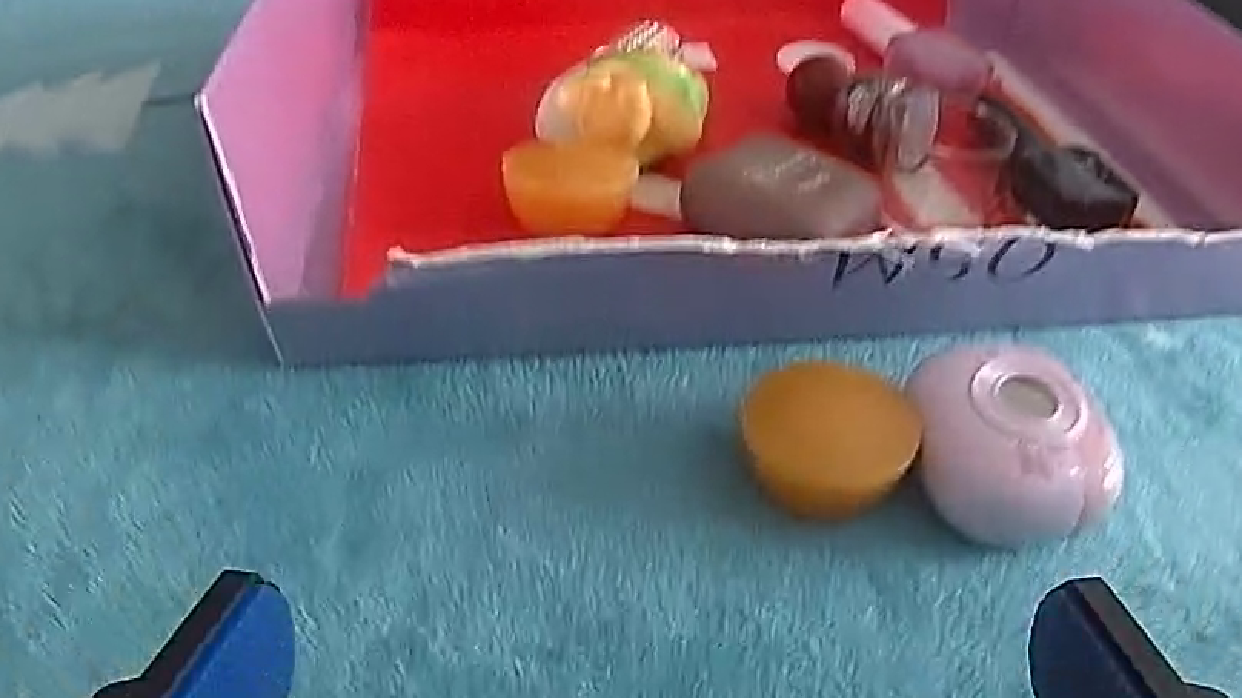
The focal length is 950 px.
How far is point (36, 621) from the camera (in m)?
0.147
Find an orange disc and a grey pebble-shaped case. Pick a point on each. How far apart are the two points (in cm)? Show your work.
Orange disc: at (832, 438), depth ≈ 18.6 cm
Grey pebble-shaped case: at (778, 185), depth ≈ 25.3 cm
Gap across the image ≈ 6.0 cm
Depth gap = 25.3 - 18.6 = 6.7 cm
Total distance = √(gap across the image² + depth gap²) = √(6.0² + 6.7²) = 9.0 cm
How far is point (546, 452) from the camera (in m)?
0.199
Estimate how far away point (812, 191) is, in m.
0.253
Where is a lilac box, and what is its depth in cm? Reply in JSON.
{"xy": [787, 302], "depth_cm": 21.5}
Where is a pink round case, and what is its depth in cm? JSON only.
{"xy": [1010, 462], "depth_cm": 17.7}
